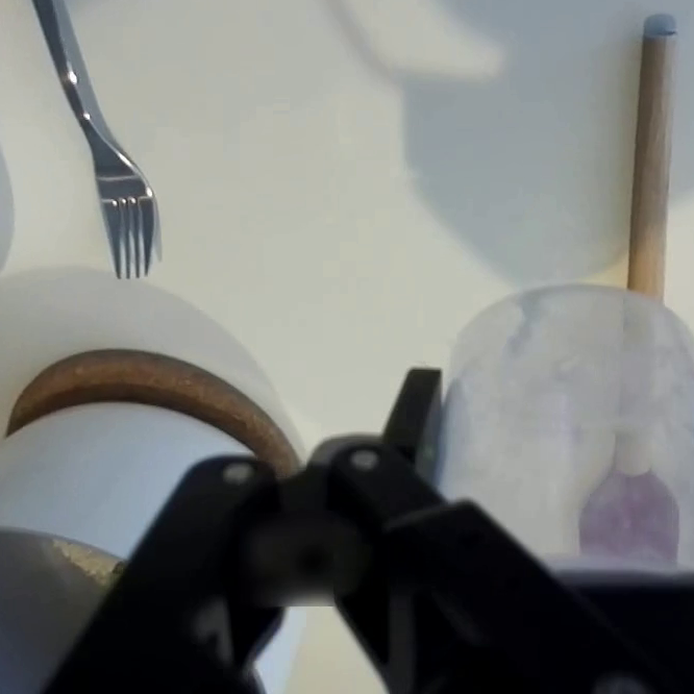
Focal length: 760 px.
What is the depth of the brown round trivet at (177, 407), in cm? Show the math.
True size ~ 14.2 cm
Edges: (27, 386), (274, 422)
Size in the image = sqrt((274 - 27)**2 + (422 - 386)**2) = 250 px
Distance = focal length * true size / size in the image = 760 * 14.2 / 250 = 43.2 cm
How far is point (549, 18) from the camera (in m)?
0.314
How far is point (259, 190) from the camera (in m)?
0.367
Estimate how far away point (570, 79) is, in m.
0.326
